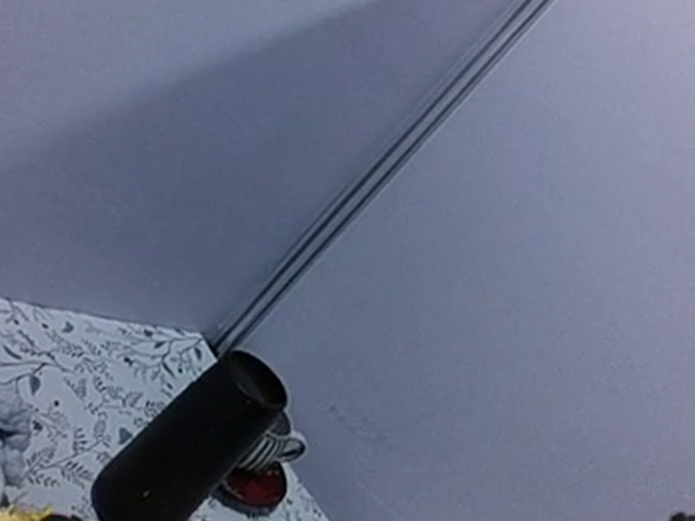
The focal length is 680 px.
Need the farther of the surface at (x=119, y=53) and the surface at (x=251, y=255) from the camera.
The surface at (x=251, y=255).
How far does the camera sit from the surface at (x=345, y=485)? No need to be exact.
Around 38 in.
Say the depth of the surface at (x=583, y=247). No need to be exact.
Around 34 in.
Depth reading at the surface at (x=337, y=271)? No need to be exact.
Around 41 in.
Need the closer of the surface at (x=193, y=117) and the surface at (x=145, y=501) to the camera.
The surface at (x=145, y=501).
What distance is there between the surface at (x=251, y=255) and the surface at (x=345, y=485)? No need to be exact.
Around 14 in.
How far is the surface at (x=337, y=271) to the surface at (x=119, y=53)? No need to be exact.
Around 20 in.
